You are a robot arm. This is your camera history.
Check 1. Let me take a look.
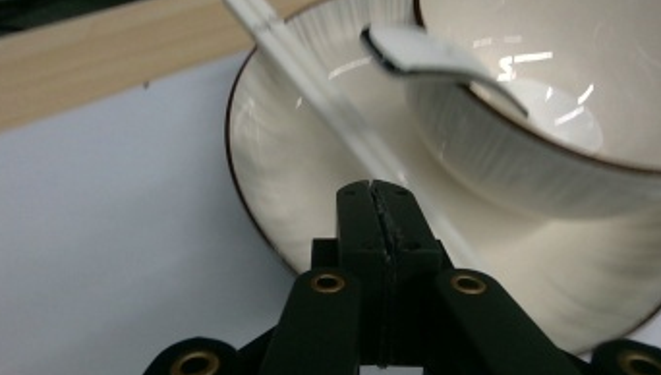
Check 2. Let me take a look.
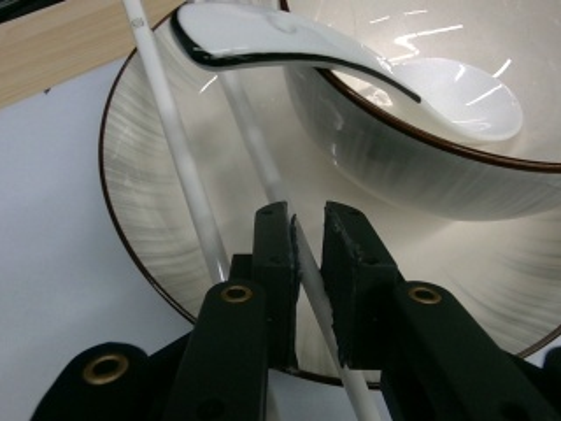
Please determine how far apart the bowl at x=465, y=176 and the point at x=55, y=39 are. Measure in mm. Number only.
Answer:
251
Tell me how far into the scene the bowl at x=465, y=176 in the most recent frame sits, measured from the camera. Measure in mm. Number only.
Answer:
83
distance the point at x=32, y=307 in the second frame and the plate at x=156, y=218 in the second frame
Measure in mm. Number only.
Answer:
58
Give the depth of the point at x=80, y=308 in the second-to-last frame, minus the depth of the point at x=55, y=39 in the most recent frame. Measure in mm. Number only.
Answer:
-81
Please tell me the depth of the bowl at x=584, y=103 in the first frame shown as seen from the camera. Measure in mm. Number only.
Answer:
177
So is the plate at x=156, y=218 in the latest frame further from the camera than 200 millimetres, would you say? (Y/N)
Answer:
N
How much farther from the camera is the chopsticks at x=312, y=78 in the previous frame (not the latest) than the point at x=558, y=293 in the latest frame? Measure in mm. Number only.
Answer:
68
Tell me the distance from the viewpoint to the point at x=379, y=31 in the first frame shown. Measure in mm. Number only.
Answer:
97
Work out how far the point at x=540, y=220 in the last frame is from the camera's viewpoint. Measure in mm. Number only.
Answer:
137
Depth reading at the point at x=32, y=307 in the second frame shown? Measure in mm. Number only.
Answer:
136
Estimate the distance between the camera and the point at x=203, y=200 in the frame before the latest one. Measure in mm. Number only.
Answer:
175
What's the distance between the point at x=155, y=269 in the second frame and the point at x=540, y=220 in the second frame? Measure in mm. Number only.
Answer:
134
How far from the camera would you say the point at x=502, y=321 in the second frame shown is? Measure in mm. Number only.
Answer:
115
